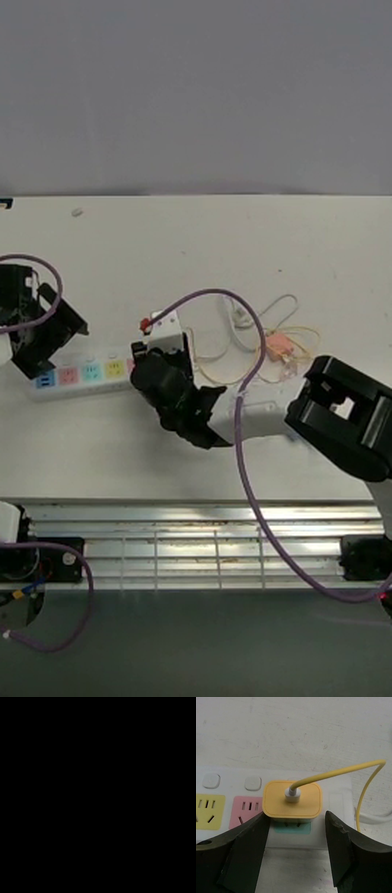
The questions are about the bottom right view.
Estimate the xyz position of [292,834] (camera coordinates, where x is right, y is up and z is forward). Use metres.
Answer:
(-0.001, -0.037, 0.148)

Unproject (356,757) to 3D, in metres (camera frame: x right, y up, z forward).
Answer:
(0.082, 0.049, 0.207)

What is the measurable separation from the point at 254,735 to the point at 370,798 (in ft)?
0.560

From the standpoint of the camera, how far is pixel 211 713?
0.228m

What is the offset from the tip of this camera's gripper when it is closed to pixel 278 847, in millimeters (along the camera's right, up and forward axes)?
(-18, -33, 9)

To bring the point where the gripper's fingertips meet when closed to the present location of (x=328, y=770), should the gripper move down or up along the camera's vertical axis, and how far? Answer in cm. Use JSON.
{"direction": "up", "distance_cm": 5.0}

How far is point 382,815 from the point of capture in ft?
0.601

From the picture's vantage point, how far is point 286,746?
0.212 m

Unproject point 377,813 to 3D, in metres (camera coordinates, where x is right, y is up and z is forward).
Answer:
(0.100, -0.022, 0.184)

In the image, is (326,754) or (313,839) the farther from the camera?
(326,754)

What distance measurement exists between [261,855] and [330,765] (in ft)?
0.448

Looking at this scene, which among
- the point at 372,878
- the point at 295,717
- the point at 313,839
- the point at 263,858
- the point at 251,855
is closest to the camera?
the point at 372,878

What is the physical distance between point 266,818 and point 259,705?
0.177 metres

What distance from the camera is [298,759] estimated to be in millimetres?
206

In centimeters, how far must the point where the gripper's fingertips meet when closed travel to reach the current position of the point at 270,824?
2.6

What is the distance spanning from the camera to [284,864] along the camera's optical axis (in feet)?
0.550

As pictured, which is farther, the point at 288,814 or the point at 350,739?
the point at 350,739

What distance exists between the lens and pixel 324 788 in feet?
0.528

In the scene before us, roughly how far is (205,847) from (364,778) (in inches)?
7.30

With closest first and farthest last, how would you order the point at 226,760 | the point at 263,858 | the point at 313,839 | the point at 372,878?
the point at 372,878, the point at 313,839, the point at 263,858, the point at 226,760

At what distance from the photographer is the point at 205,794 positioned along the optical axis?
160 mm

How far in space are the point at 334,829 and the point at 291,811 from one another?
3.2cm

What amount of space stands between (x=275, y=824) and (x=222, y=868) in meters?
0.083

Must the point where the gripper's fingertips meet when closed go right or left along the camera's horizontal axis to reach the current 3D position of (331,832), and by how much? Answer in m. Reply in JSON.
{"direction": "right", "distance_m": 0.025}

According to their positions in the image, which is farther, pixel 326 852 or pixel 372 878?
pixel 326 852

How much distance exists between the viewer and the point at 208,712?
228mm

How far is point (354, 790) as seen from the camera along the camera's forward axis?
0.193 meters
